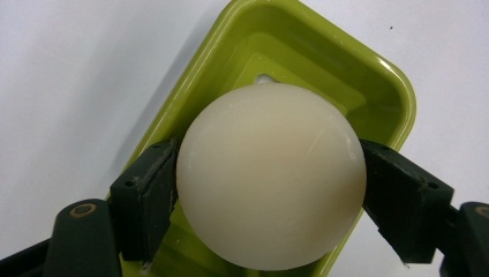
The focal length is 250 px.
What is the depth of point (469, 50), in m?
0.15
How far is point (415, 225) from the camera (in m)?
0.07
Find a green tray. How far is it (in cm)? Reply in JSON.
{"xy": [272, 40], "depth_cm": 11.9}
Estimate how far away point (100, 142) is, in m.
0.13
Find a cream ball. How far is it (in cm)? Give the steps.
Location: (272, 174)
Edges: (177, 176), (365, 176)
Apparent span = 365 - 177 = 188 px
True span: about 6.0 cm
Distance = focal length * true span / apparent span = 250 * 6.0 / 188 = 8.0 cm
